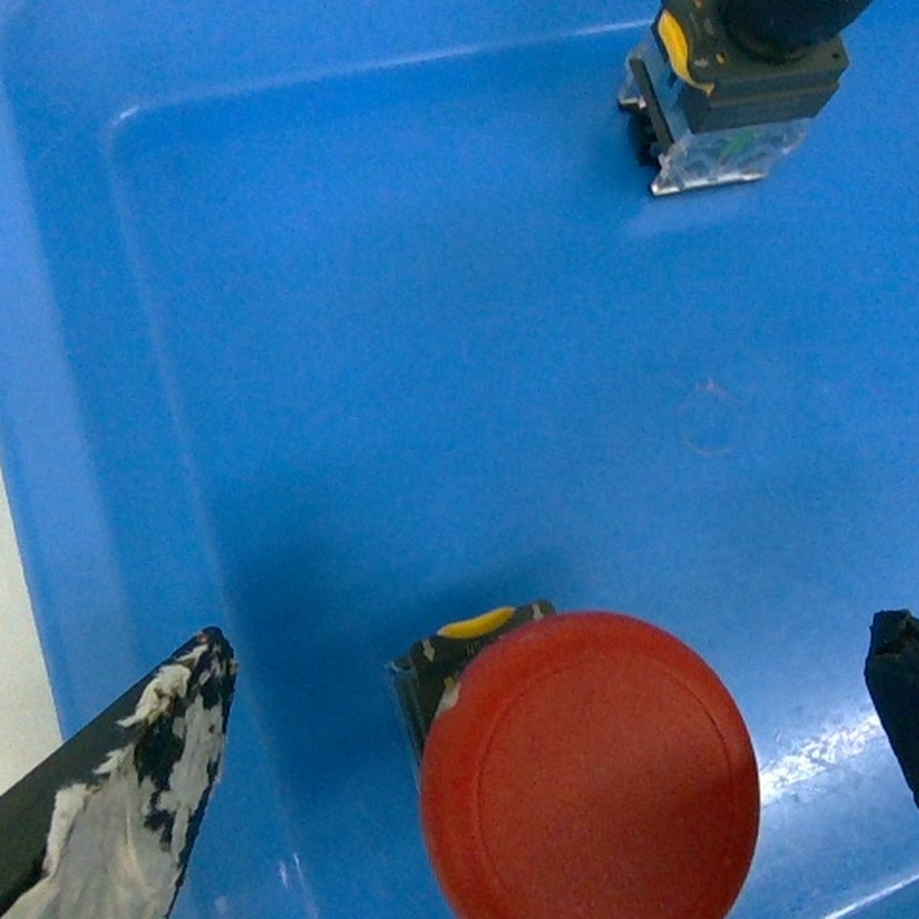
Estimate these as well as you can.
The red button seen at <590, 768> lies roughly 0.019 metres from the fingertips.
